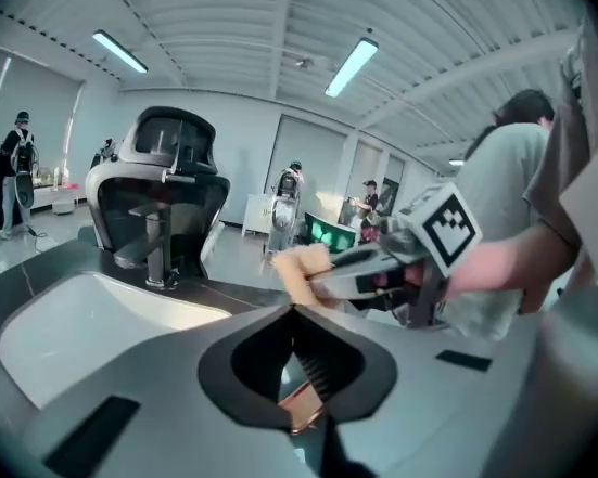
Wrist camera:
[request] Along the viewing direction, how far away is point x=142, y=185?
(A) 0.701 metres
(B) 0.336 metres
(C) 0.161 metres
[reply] B
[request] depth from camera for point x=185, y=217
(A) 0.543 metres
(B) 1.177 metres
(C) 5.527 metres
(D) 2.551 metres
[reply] A
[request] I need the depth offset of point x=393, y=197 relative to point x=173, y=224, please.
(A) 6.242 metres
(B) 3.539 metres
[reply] B
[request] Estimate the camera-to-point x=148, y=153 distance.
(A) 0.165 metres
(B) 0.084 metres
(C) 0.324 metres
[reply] C
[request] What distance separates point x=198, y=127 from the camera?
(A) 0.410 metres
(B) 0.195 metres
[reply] A
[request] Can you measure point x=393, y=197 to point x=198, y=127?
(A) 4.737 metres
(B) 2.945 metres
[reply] A
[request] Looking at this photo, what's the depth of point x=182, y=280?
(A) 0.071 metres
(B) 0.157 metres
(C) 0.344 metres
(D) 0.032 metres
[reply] C
